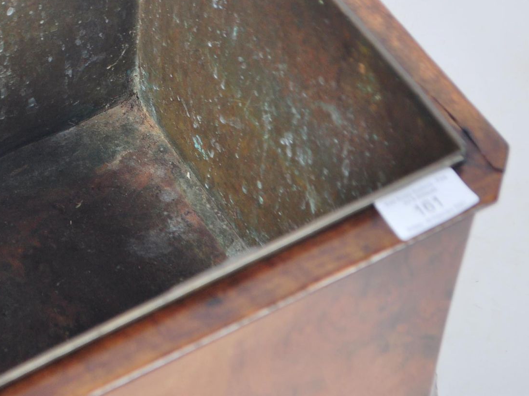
How far into the scene is the auction label sticker, counting from the camera? Use inches.
Answer:
40 inches.
Checking: how far is the spot at [403, 122] from my camera right now? Use inches.
Answer:
43 inches.
Which one's further back, the spot at [277, 299] or the spot at [47, 47]?
Answer:
The spot at [47, 47].
How far is the auction label sticker at [426, 203] away from the spot at [47, 47]? Use inches.
Answer:
15 inches.
How far off is the spot at [57, 318] from whoever took this picture? Use inches.
Answer:
50 inches.
Roughly how far is the spot at [403, 122] from the spot at [57, 318] in the actual scene? Use inches.
Answer:
11 inches.
